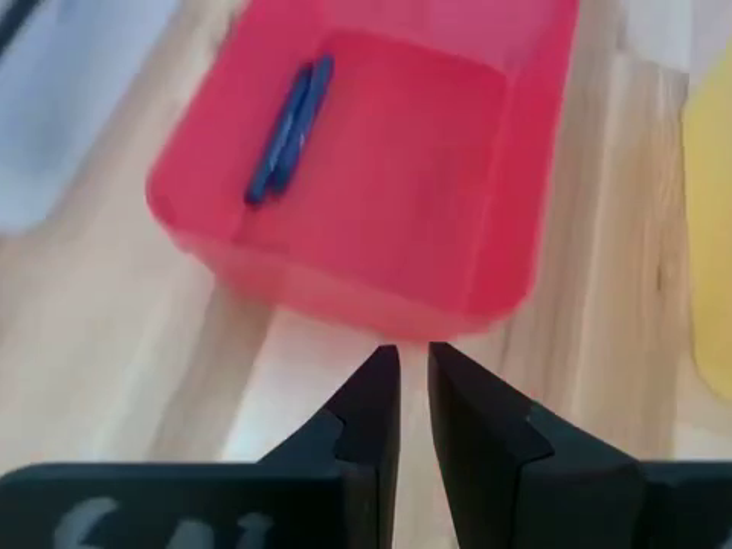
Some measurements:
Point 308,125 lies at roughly 245 mm from the camera.
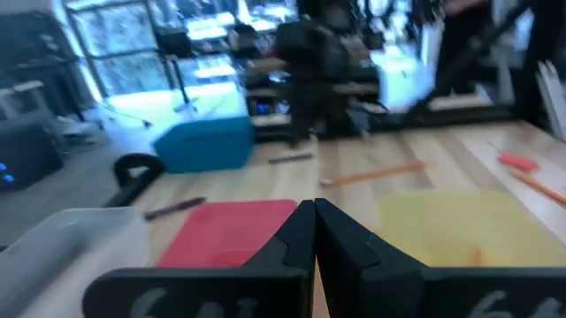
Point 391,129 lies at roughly 607 mm from the camera.
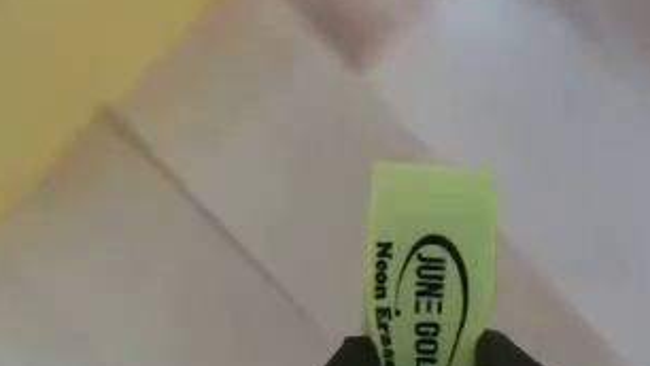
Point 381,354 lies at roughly 95 mm from the camera.
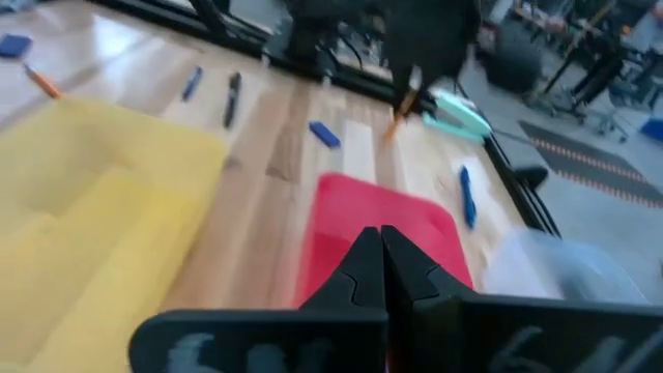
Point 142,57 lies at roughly 441 mm from the camera.
